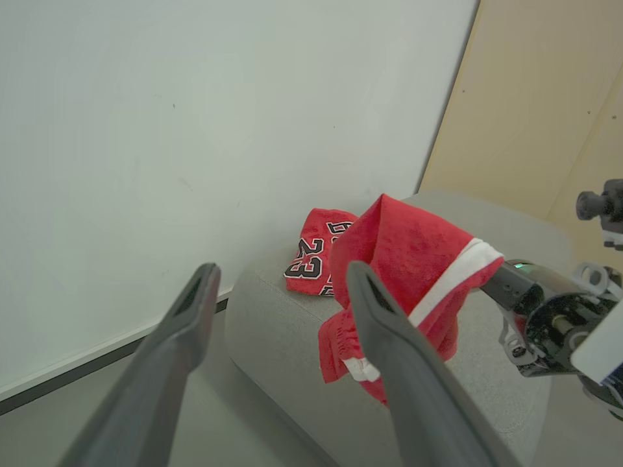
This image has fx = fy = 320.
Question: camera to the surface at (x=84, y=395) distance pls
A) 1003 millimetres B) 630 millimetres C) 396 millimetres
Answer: B

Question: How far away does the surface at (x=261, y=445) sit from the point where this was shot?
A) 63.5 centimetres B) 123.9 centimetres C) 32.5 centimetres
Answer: A

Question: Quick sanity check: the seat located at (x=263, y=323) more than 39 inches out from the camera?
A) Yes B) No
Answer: B

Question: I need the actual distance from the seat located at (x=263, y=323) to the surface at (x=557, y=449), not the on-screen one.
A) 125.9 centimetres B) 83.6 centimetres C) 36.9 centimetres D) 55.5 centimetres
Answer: B

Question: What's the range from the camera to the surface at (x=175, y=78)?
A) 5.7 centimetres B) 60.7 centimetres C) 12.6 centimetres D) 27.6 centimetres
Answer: B

